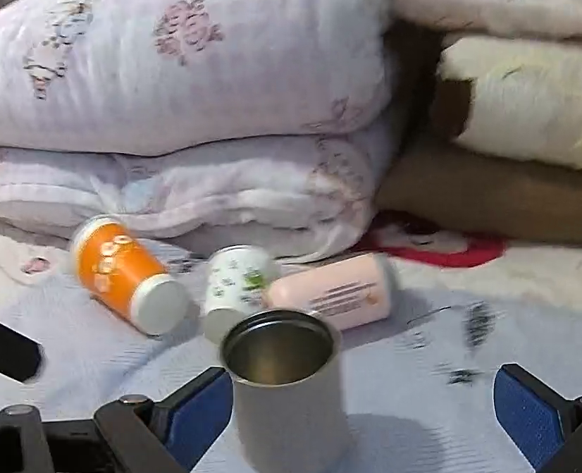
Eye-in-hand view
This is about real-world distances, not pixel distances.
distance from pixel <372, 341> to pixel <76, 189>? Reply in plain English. The distance is about 44.1 centimeters.
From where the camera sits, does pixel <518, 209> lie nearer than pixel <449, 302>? No
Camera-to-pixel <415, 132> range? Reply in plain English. Pixel <415, 132> sits about 67.1 centimeters away.
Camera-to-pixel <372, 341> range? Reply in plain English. Close to 46.6 centimeters.
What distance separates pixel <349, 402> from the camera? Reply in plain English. The depth is 40.5 centimeters.
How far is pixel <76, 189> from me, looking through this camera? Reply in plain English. 66.2 centimeters, roughly.
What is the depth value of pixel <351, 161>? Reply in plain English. Maybe 61.6 centimeters.
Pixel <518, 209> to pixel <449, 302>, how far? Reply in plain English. The distance is about 17.9 centimeters.
